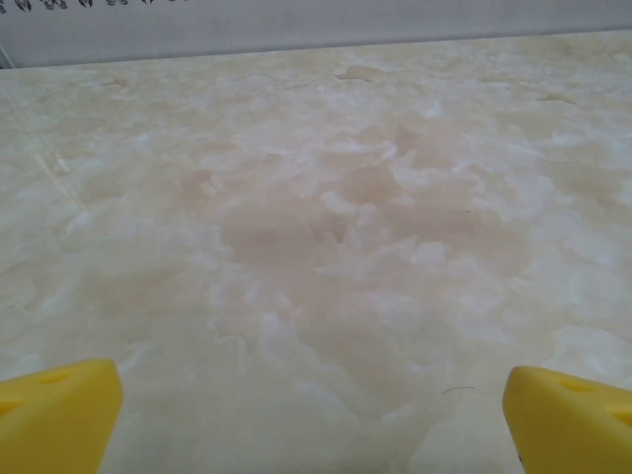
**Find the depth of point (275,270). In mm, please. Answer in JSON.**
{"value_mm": 202}

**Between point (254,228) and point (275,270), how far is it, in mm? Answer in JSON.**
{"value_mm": 33}

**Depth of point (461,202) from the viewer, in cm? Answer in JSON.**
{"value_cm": 22.8}

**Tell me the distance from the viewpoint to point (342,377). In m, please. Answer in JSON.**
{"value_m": 0.163}

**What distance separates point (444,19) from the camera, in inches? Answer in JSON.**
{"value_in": 15.3}

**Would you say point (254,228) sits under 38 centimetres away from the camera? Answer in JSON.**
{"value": true}

